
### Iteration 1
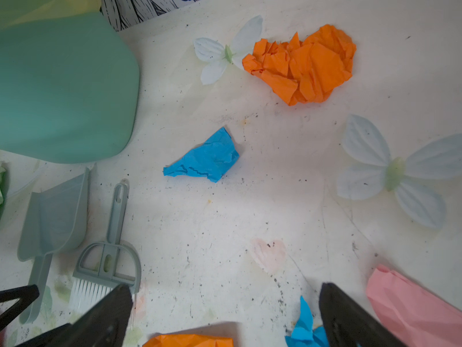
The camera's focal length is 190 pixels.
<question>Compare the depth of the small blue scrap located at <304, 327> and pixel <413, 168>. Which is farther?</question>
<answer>pixel <413, 168></answer>
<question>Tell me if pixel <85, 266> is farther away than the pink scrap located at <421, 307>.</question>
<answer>yes</answer>
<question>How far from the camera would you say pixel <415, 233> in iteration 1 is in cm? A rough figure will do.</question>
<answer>17 cm</answer>

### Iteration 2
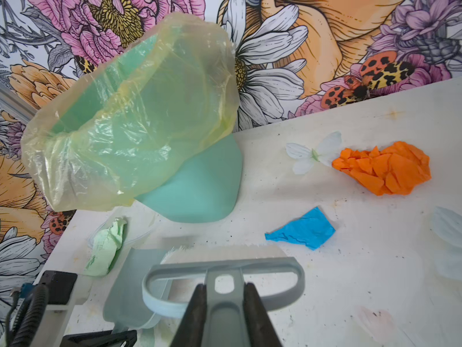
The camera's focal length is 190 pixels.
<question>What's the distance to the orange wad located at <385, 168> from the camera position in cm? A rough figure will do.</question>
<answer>30 cm</answer>
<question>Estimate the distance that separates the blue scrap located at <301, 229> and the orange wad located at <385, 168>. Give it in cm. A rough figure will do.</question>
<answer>15 cm</answer>
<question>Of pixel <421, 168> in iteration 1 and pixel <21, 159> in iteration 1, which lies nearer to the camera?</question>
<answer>pixel <421, 168> in iteration 1</answer>
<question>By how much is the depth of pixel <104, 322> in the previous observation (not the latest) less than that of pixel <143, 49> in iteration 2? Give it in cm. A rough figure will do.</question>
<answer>25 cm</answer>
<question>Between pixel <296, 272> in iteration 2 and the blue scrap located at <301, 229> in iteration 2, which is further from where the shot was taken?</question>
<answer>the blue scrap located at <301, 229> in iteration 2</answer>
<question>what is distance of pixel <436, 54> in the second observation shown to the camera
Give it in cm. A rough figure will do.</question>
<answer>35 cm</answer>
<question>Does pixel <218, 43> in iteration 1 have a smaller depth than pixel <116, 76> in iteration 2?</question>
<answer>yes</answer>
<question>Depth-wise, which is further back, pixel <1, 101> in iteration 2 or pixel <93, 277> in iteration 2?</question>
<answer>pixel <1, 101> in iteration 2</answer>
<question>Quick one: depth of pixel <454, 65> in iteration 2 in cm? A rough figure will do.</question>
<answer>36 cm</answer>
